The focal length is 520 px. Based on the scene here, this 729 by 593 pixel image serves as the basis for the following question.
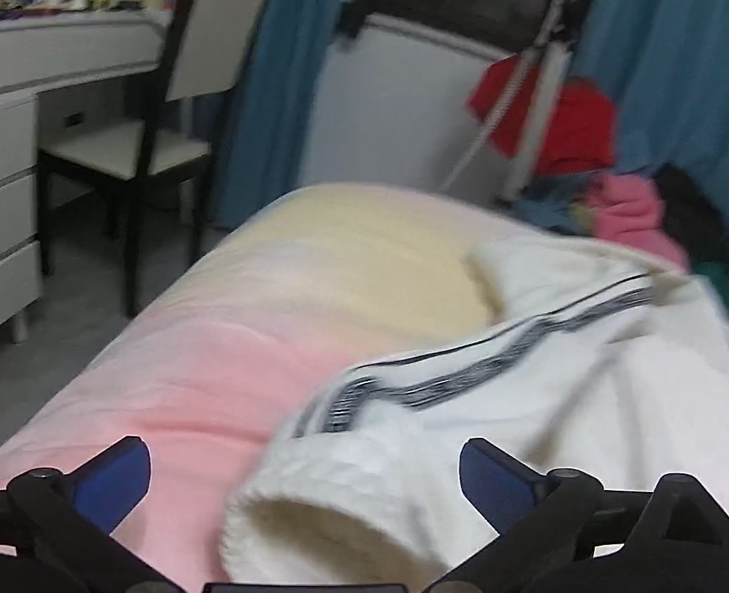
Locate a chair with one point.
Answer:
(176, 113)

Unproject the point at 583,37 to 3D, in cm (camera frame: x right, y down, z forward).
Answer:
(71.1, -81.4, 139.8)

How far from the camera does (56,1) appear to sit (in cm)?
107.9

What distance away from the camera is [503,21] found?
1616 mm

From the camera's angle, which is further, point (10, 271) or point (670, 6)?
point (670, 6)

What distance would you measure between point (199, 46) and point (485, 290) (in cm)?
97.1

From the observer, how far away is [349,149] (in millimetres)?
1845

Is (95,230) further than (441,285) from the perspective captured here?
Yes

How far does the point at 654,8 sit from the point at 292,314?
167.0 centimetres

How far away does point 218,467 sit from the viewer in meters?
0.262

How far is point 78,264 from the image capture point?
1.514 meters

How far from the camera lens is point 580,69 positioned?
1.433m

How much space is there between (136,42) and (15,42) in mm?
436

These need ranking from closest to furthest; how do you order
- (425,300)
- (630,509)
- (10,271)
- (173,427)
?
1. (630,509)
2. (173,427)
3. (425,300)
4. (10,271)

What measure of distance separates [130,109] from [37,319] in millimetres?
917

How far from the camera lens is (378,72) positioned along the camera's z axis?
1.699m

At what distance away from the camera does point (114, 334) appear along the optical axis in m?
1.307

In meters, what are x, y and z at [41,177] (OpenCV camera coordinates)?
(-0.923, -0.359, 1.271)
